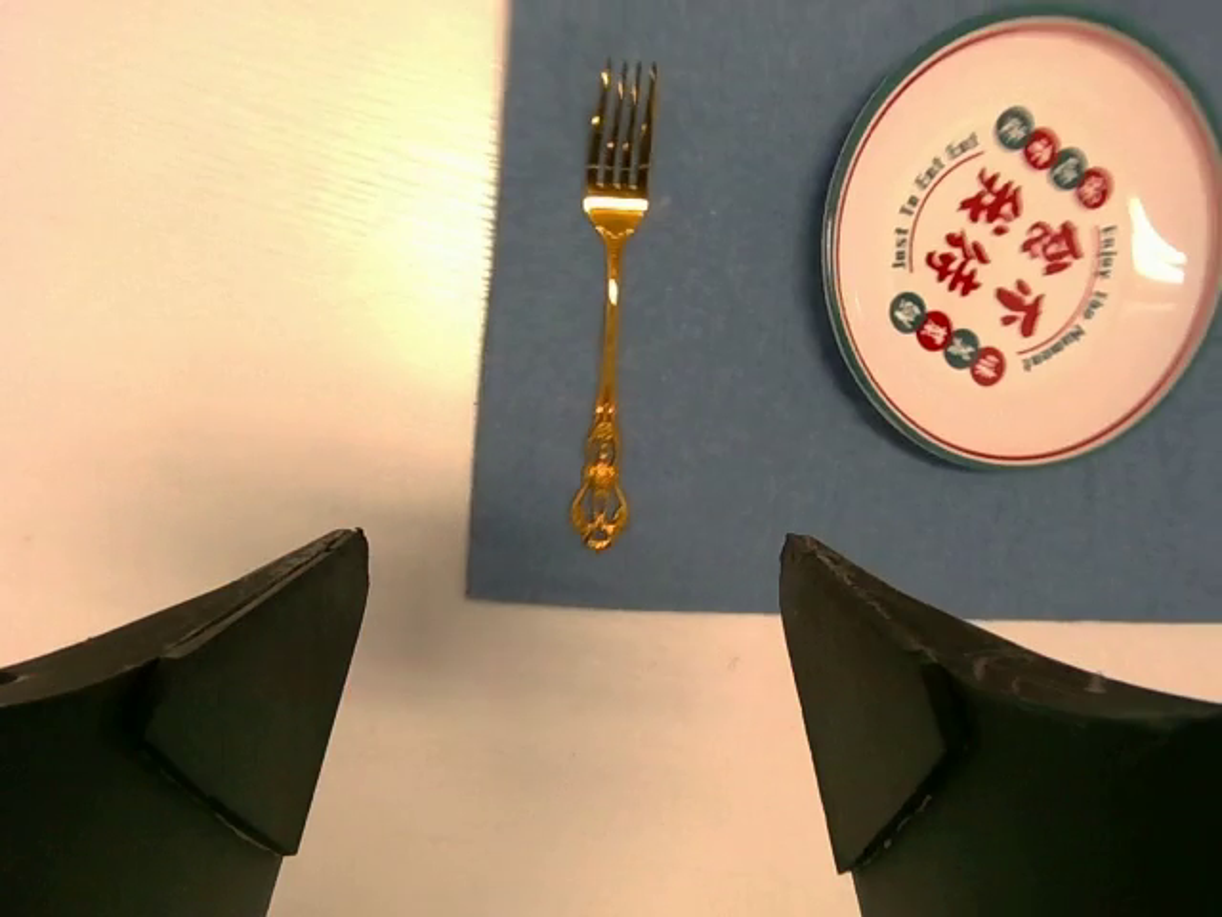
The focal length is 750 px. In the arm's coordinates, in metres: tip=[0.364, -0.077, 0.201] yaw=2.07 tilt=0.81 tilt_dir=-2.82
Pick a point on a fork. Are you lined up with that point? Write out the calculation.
Fork: at (613, 306)
Spot straight below the gripper: (514, 464)
Gap right in the image ≈ 0.043 m
Gap up in the image ≈ 0.069 m
Image right, in the arm's axes = (cos(yaw), sin(yaw)) = (cos(2.07), sin(2.07)) = (-0.479, 0.878)
Image up, in the arm's axes = (-sin(yaw), cos(yaw)) = (-0.878, -0.479)
Move = gap right × image right + gap up × image up = 0.043 × (-0.479, 0.878) + 0.069 × (-0.878, -0.479) = (-0.081, 0.005) m
Target = tip + move = (0.364, -0.077) + (-0.081, 0.005) = (0.283, -0.072) m
Length of the move = √((-0.081)² + 0.005²) = 0.081 m
Lined up (within 0.02 m)? 0.081 ≥ 0.02, so no
